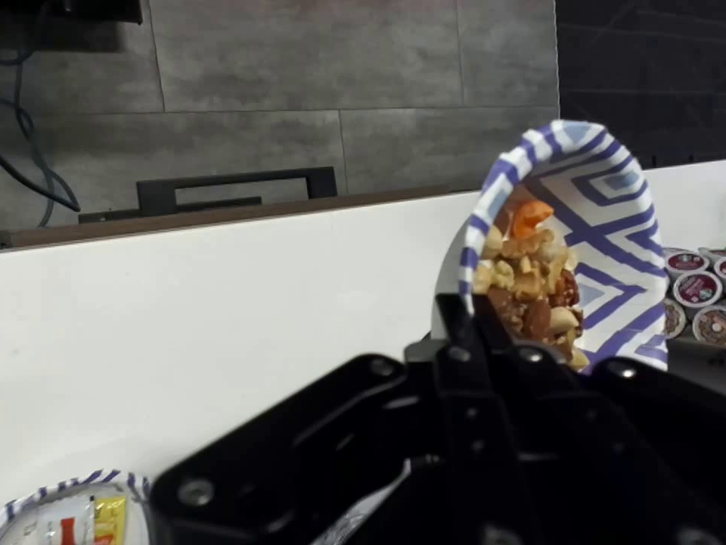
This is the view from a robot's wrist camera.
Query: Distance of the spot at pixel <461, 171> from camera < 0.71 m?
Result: No.
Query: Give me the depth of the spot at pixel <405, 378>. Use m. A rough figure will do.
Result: Approximately 0.12 m.
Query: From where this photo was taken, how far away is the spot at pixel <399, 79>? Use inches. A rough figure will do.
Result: About 62 in.
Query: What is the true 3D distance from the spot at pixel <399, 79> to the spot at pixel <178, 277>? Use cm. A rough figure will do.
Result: 128 cm
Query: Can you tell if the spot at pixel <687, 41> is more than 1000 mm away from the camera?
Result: Yes.
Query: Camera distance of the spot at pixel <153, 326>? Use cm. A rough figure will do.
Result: The depth is 44 cm.
